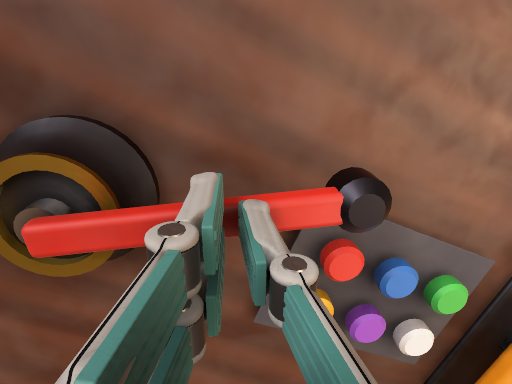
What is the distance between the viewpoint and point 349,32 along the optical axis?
0.599 ft

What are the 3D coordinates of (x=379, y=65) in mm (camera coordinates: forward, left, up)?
(191, -74, 76)

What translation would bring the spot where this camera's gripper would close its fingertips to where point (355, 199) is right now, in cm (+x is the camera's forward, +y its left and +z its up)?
(1.6, -5.5, 1.5)

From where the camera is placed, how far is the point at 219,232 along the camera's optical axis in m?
0.11

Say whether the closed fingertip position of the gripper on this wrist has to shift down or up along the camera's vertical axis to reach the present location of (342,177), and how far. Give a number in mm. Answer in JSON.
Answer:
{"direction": "up", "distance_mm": 26}

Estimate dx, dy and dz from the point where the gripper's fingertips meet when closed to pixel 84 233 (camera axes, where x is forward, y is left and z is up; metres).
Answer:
(0.014, 0.069, -0.001)

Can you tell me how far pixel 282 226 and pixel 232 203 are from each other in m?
0.03

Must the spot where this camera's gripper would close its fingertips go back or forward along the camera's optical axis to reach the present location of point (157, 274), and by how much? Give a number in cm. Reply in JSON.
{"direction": "back", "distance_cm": 5.9}

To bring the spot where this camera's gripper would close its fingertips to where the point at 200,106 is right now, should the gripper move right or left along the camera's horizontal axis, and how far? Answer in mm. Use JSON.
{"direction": "left", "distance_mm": 24}

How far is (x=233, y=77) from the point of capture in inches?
7.35

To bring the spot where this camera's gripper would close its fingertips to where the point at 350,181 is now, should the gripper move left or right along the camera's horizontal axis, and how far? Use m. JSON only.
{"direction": "right", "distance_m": 0.054}

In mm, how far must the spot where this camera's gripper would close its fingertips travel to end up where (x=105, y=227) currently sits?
61

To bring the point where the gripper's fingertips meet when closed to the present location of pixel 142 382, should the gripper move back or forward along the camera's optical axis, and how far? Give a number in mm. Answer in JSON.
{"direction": "back", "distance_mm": 68}

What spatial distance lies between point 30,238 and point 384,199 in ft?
0.54

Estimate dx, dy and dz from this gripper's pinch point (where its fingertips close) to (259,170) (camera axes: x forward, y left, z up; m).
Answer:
(0.078, -0.011, 0.032)

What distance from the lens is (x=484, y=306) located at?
0.894ft

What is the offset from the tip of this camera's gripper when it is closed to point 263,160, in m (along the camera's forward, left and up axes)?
(0.076, -0.014, 0.039)

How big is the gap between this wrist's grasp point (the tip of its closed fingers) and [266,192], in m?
0.09

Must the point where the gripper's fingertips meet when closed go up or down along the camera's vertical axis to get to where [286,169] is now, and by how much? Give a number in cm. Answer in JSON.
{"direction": "up", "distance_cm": 3.3}

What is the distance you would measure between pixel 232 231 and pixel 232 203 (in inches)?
0.53
